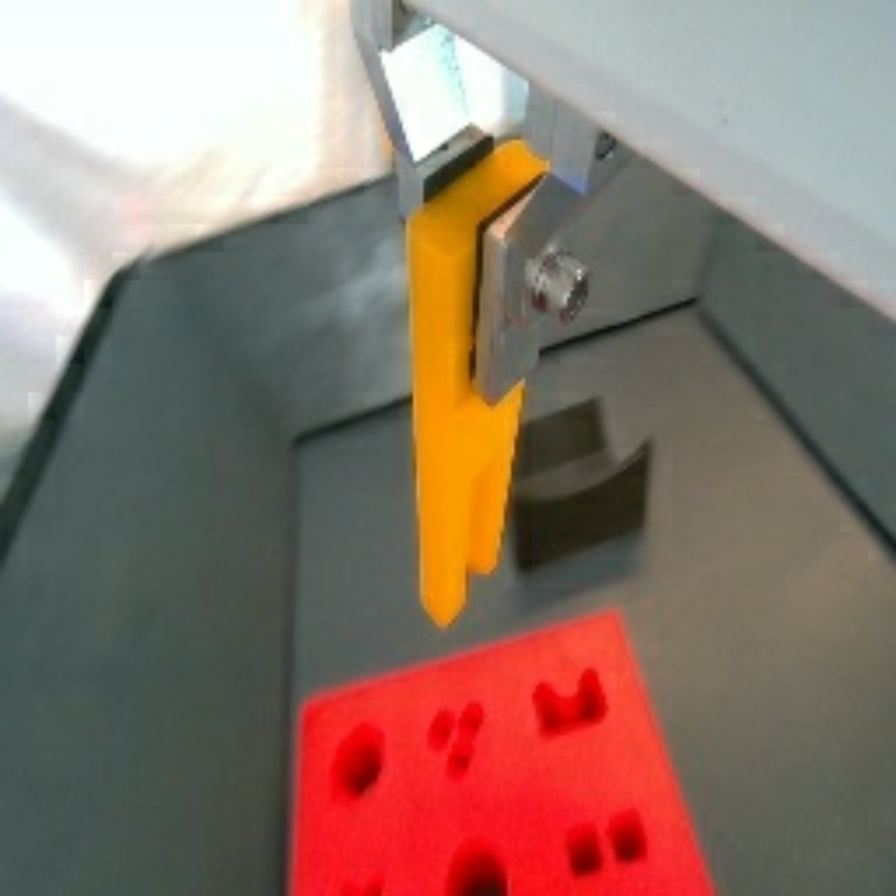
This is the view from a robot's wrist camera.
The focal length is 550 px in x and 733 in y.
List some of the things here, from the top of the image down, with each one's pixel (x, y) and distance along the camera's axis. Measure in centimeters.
black curved block: [568, 495], 44.9 cm
red board with holes: [537, 764], 33.7 cm

